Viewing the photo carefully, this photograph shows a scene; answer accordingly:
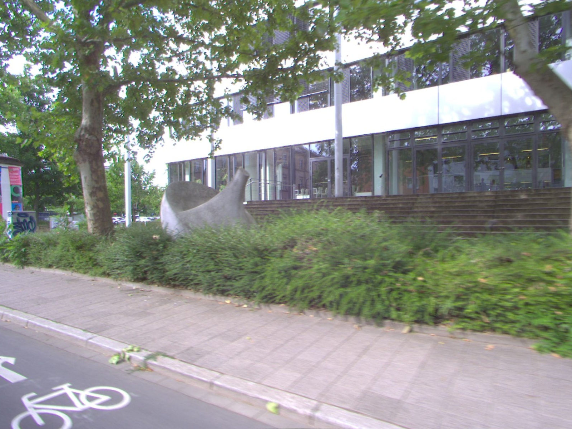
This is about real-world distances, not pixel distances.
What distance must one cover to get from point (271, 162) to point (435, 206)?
1323 centimetres

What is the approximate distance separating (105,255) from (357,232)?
5671 millimetres

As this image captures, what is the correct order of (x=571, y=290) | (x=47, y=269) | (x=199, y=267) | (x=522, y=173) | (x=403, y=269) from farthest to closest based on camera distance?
(x=522, y=173) > (x=47, y=269) > (x=199, y=267) > (x=403, y=269) > (x=571, y=290)

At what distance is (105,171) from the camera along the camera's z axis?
9.37m

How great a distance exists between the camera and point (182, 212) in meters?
7.49

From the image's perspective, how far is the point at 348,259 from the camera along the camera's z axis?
4714 mm

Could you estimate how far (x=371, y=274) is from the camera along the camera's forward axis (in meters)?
4.36

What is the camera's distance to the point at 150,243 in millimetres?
6956

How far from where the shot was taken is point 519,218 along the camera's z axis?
942 cm

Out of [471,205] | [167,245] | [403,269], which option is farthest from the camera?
[471,205]

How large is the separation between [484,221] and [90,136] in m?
10.6

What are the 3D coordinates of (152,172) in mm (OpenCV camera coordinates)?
(-18203, -5507, 48779)

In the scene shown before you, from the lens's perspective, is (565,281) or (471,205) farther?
(471,205)

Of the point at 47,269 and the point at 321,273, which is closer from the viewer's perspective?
the point at 321,273

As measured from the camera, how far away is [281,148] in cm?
2121

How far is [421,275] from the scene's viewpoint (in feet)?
14.1

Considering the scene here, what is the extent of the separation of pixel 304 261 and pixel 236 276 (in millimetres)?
1175

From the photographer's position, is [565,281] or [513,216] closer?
[565,281]

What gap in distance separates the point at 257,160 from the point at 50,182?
1166 inches

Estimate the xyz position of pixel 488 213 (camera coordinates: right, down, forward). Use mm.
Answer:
(5961, -20, 10131)

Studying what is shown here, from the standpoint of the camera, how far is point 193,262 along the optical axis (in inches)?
245

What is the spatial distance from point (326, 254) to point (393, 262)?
0.92 metres

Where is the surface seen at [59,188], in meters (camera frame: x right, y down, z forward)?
(-24.73, -2.77, 39.46)
